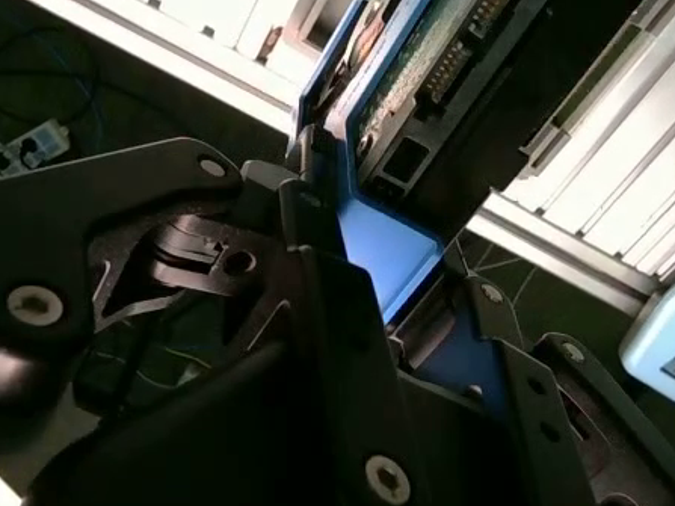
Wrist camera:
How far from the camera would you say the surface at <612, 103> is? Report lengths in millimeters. 421 mm
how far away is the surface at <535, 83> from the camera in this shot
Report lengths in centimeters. 11.5 cm
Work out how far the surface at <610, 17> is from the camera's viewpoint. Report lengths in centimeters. 10.8 cm
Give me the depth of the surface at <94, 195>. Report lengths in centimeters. 8.8 cm
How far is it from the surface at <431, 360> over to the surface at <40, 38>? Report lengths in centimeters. 132.5 cm
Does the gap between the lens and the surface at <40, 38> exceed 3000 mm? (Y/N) N
